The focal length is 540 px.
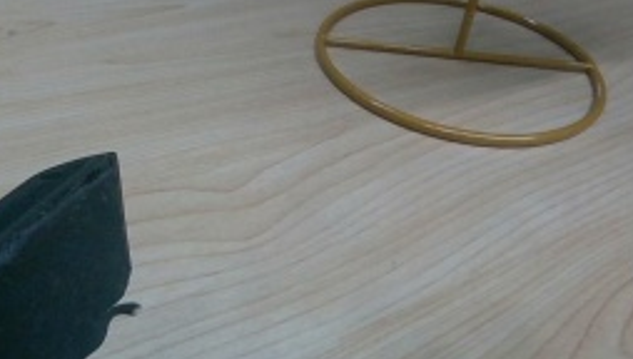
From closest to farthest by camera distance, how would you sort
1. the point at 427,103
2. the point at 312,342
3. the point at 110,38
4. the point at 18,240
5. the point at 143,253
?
the point at 18,240 < the point at 312,342 < the point at 143,253 < the point at 427,103 < the point at 110,38

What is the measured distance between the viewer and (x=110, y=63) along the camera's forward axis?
26.6 cm

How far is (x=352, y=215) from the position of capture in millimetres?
201

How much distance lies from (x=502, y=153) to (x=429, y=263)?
77mm

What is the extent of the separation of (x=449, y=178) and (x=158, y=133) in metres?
0.12

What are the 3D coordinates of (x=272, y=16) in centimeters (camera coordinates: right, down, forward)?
(-2.6, -9.7, 31.9)

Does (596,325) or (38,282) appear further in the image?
(596,325)

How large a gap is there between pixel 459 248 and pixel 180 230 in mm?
99

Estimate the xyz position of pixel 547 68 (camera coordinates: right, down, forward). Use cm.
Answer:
(13.0, -6.3, 29.9)

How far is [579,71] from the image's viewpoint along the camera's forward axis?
298mm

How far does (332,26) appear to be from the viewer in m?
0.31

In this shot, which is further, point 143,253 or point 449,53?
point 449,53

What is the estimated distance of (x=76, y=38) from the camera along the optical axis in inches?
11.06

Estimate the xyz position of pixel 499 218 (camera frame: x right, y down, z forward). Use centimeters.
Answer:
(7.0, 1.5, 20.6)

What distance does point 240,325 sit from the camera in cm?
16.3

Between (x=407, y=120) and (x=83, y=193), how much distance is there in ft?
0.60

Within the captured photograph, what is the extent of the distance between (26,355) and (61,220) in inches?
0.67

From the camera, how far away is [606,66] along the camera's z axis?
0.31 metres

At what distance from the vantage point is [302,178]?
0.21 m

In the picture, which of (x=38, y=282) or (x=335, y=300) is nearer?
(x=38, y=282)

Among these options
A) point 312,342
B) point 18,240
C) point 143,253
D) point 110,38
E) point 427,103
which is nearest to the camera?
point 18,240

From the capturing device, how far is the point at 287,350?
158 millimetres

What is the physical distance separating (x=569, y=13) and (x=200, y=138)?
27.9 centimetres
